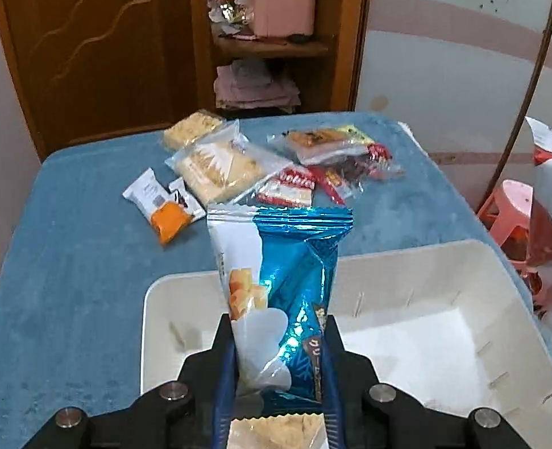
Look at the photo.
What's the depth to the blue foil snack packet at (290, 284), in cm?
Roughly 10.8 cm.
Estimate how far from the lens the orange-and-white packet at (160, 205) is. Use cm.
The camera is 41.4 cm from the orange-and-white packet at (160, 205).
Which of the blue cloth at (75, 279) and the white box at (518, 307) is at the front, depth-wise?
That would be the white box.
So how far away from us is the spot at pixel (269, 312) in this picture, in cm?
10.4 cm from the camera.
